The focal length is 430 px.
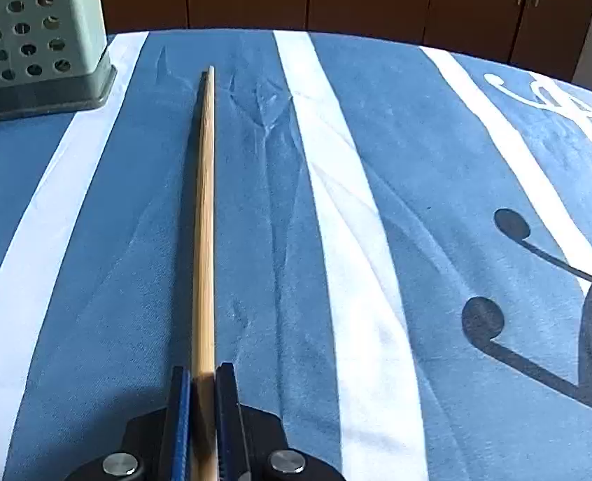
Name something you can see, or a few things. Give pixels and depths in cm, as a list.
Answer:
- chopstick (205, 208): 17.2 cm
- blue striped cloth (415, 251): 17.9 cm

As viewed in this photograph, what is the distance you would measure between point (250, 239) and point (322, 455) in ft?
0.29

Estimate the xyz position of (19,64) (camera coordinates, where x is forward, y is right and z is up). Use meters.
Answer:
(0.199, -0.154, 0.107)

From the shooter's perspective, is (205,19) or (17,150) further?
(205,19)

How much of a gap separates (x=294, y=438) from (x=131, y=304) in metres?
0.07

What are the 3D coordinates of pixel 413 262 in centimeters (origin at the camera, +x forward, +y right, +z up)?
(17.4, 4.9, -0.9)

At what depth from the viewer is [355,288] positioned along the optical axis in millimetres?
161

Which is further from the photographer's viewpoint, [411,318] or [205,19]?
[205,19]

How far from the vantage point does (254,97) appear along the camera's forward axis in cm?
25.0

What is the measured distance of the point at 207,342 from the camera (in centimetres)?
13.0

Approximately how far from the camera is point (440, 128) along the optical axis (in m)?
0.26

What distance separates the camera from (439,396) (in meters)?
0.14

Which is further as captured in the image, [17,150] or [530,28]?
[530,28]

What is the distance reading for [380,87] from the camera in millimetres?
282

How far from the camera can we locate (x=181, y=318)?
0.471 feet

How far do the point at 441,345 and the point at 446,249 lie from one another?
4.9 centimetres

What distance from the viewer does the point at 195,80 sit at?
0.26 metres

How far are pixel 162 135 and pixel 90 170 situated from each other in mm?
44
